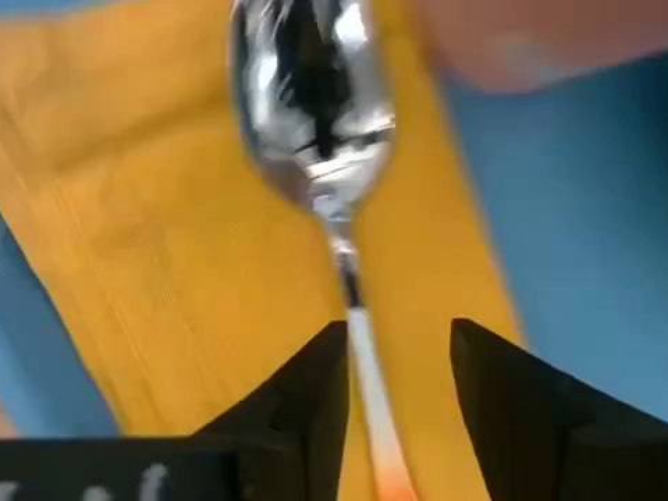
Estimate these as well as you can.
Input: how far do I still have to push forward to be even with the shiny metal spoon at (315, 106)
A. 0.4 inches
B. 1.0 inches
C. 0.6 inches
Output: B
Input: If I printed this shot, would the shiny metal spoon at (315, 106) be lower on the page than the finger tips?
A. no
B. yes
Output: A
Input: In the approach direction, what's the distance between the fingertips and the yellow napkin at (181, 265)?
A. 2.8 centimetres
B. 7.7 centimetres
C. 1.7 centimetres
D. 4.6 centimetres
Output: A
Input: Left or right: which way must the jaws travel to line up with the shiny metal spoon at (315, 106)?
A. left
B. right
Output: A
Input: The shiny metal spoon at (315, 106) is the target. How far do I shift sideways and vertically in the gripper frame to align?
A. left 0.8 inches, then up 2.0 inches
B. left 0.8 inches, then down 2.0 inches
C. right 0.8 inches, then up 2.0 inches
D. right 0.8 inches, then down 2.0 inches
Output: A
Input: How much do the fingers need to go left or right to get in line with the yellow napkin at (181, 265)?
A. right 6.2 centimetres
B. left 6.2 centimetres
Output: B
